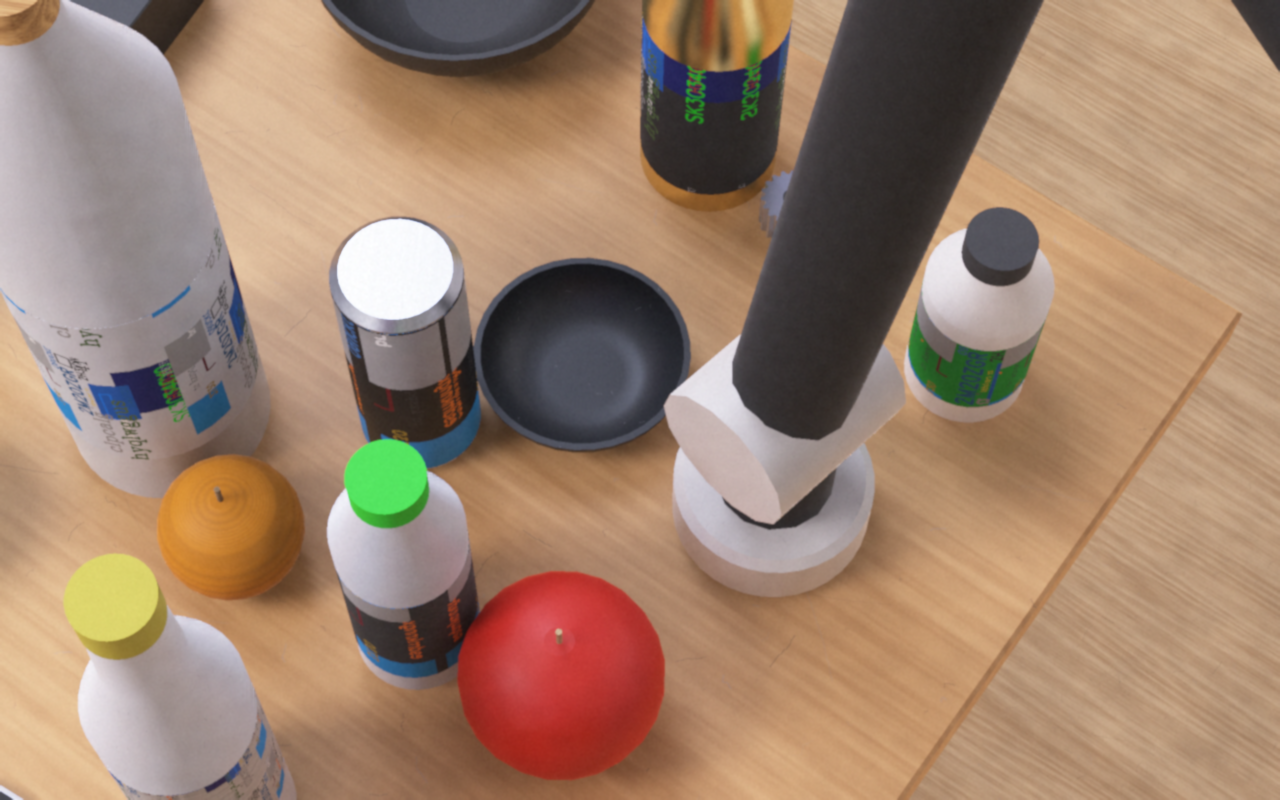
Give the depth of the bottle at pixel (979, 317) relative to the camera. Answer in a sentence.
The camera sees the bottle at pixel (979, 317) at a depth of 94 centimetres.
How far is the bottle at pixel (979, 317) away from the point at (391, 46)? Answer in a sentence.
The real-world distance between the bottle at pixel (979, 317) and the point at (391, 46) is approximately 30 centimetres.
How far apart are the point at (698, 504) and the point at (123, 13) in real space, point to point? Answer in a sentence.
The real-world distance between the point at (698, 504) and the point at (123, 13) is approximately 36 centimetres.
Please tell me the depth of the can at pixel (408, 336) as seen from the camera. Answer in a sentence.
From the lens, the can at pixel (408, 336) is about 89 centimetres away.
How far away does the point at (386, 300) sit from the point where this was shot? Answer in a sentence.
The camera is separated from the point at (386, 300) by 89 centimetres.
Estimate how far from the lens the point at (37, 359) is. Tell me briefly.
The depth of the point at (37, 359) is 91 centimetres.
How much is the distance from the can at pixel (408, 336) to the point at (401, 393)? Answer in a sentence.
distance from the can at pixel (408, 336) to the point at (401, 393) is roughly 5 centimetres
